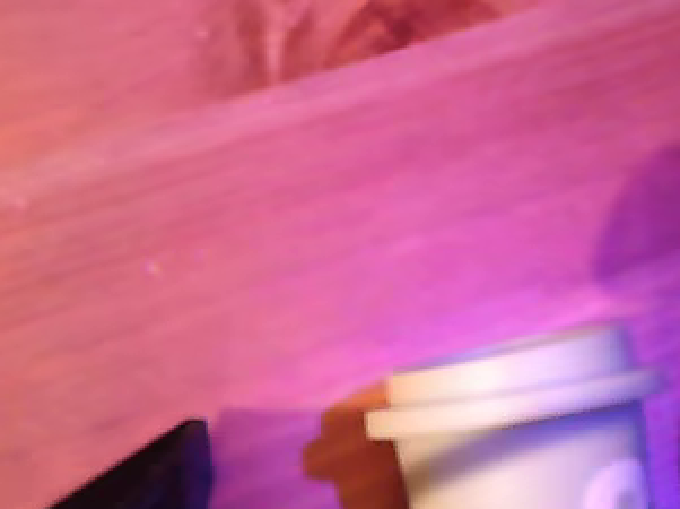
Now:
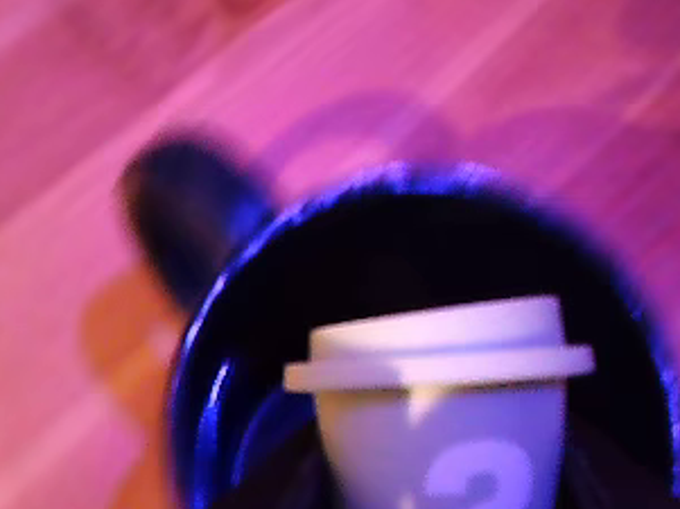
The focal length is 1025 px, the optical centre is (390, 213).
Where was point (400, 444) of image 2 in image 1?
moved
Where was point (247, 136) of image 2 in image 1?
out of view
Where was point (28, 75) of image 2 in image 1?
out of view
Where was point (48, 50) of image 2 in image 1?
out of view
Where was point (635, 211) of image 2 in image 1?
out of view
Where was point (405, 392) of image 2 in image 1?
moved
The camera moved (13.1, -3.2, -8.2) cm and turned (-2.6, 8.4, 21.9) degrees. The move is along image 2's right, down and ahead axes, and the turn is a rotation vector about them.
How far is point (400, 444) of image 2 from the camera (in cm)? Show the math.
In image 1: it moved, so can't triangulate
Estimated depth ≈ 10.1 cm
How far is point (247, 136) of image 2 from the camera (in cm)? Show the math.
In image 1: out of view, so can't triangulate
Estimated depth ≈ 27.5 cm
